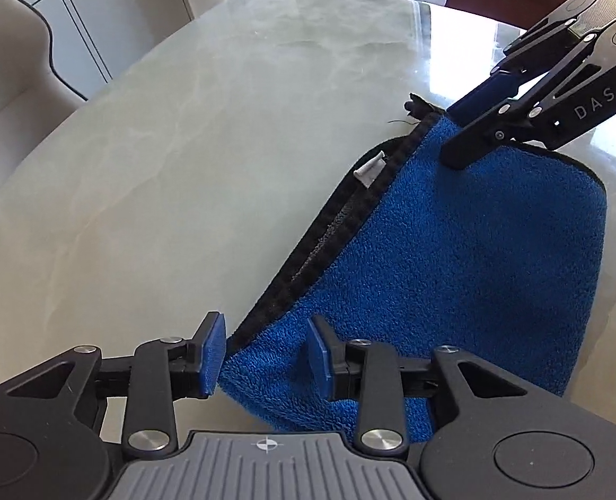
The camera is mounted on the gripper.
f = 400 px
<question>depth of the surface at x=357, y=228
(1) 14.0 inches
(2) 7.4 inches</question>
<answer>2</answer>
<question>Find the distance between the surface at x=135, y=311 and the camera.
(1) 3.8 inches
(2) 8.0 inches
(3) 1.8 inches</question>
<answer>2</answer>
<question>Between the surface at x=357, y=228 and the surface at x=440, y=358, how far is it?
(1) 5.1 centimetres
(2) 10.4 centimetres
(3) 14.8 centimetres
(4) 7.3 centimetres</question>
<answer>2</answer>
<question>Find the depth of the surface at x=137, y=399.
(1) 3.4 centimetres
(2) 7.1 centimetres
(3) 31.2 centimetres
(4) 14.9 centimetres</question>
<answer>2</answer>
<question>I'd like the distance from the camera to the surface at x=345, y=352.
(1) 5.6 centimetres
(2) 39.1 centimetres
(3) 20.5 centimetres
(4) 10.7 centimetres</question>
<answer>4</answer>
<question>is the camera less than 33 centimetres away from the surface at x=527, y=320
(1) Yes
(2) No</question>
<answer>1</answer>
